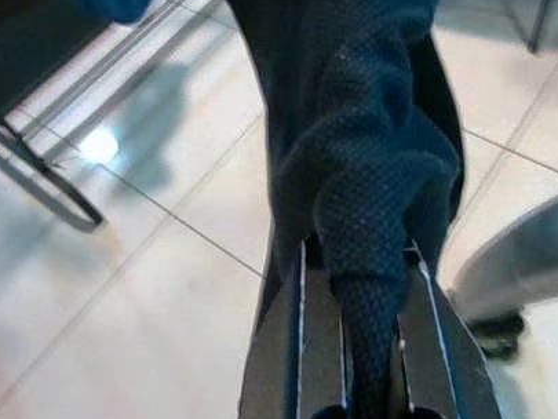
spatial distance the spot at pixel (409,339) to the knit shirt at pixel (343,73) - 0.05m.
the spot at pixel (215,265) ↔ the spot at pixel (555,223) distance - 0.71m.
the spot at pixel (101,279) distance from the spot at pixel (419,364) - 1.11m.
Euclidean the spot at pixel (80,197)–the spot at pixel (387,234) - 1.13m.
